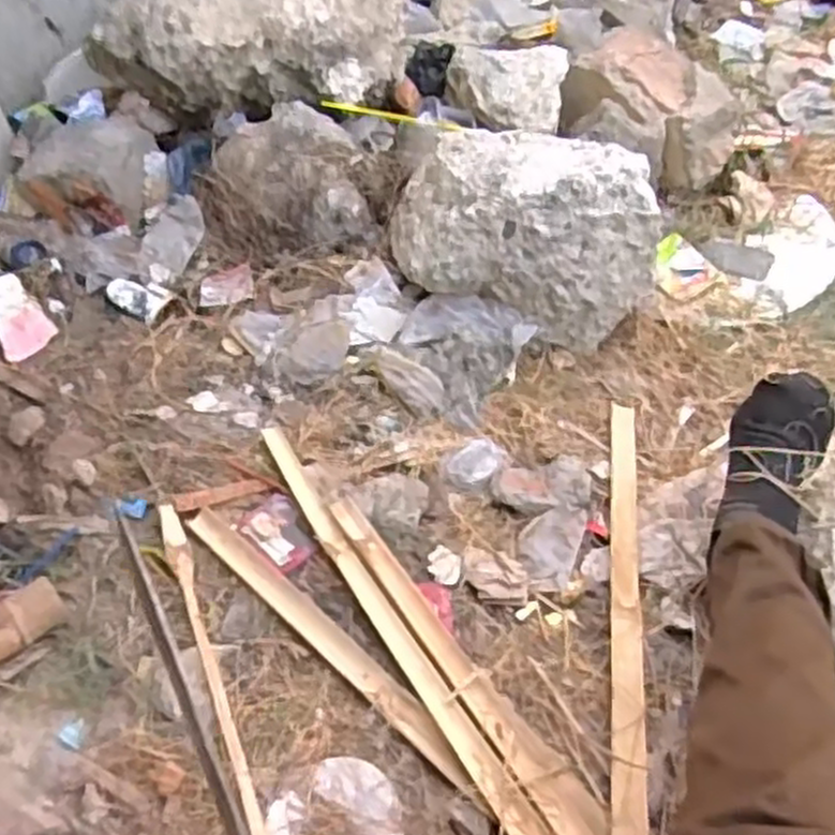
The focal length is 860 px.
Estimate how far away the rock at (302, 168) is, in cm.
126.2
